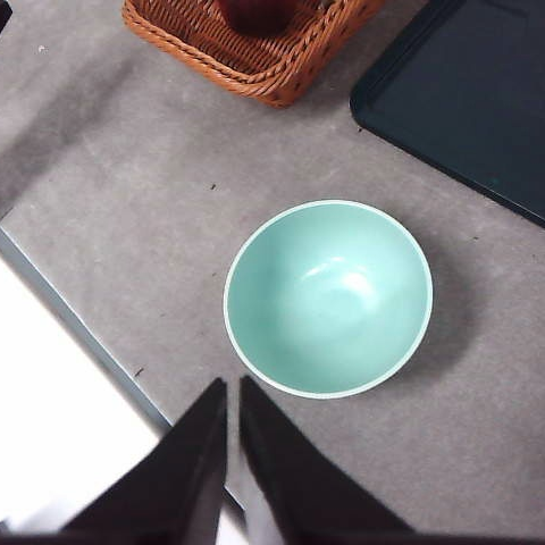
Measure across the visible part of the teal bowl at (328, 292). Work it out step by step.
Actual size ~ 11.6 cm
Edges: (224, 299), (432, 299)
Size in pixels = 432 - 224 = 208 px
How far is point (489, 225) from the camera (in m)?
0.332
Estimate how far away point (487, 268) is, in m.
0.323
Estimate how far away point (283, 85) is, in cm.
36.0
